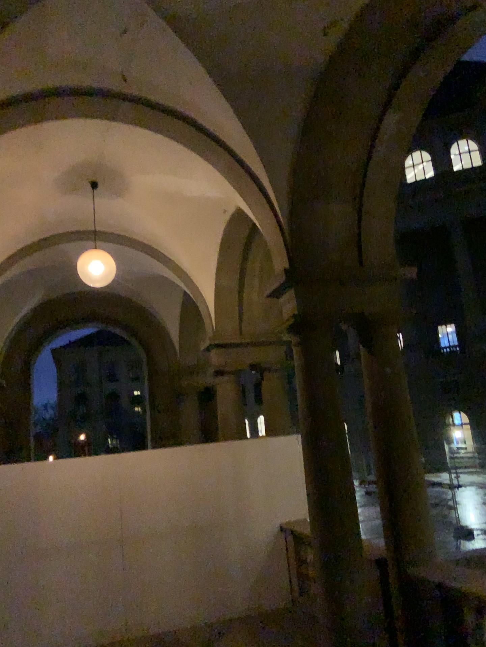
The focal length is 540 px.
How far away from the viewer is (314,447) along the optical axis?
4.41m

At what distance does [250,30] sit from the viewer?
382 centimetres

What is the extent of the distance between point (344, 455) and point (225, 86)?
10.4ft

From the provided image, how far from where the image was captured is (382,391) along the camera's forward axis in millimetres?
4773

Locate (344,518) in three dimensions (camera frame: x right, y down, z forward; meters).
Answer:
(0.82, 1.62, 4.33)

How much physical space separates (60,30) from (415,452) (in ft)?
14.1

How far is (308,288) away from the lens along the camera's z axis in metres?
4.66

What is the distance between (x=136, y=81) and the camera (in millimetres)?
4426

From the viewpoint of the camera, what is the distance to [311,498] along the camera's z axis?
4340 millimetres

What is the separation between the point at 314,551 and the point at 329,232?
2.70m

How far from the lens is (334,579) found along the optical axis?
13.9 feet

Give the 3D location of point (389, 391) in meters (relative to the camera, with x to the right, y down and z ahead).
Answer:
(1.30, 0.66, 4.74)

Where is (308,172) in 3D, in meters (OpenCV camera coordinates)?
(0.58, -1.25, 4.66)

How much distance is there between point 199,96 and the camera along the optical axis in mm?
4383

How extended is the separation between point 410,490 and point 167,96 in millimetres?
3892

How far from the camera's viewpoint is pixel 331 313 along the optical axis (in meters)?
4.72

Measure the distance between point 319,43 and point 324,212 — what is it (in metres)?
1.43

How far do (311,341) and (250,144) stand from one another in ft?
5.78
